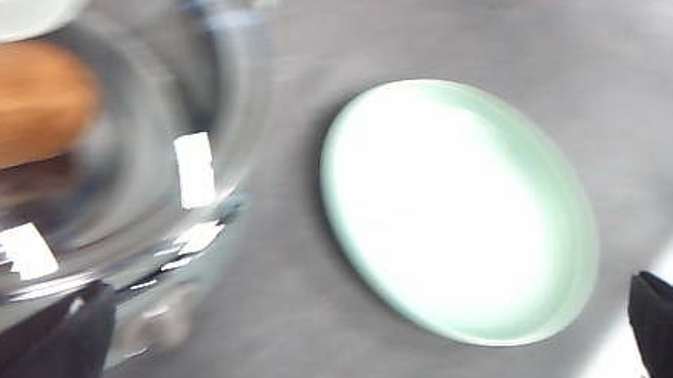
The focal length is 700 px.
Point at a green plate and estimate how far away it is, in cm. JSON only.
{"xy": [460, 212], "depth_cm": 50.5}
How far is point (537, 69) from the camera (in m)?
0.63
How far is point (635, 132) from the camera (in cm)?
63.9
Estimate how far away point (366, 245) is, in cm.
45.6
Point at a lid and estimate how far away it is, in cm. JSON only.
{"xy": [57, 188], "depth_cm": 36.9}
